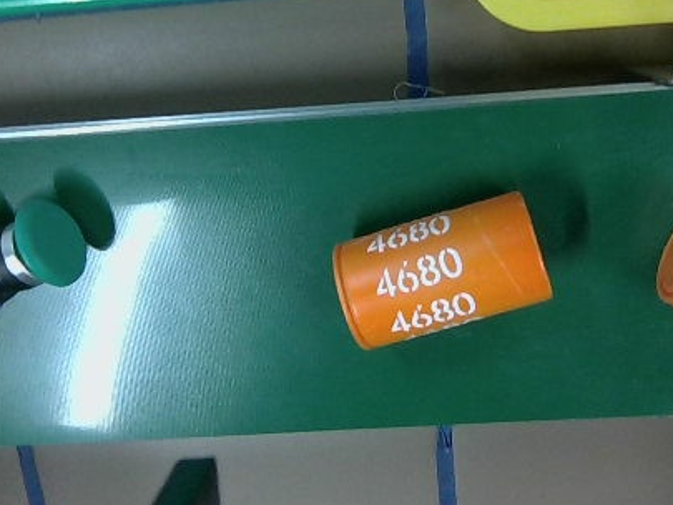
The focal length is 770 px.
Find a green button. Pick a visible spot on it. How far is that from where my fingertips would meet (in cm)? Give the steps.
Where the fingertips would meet: pixel (449, 471), depth ≈ 16.0 cm
Green button: pixel (50, 246), depth ≈ 32.6 cm
Ahead = object depth - fingertip depth = 32.6 - 16.0 = 16.6 cm
Right of the fingertips ≈ -15.6 cm
Down from the fingertips ≈ -3.5 cm
Straight-line distance = √(ahead² + right² + down²) = √(16.6² + (-15.6)² + (-3.5)²) = 23.0 cm
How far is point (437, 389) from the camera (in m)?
0.354
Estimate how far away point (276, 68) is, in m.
0.388
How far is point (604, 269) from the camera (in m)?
0.338
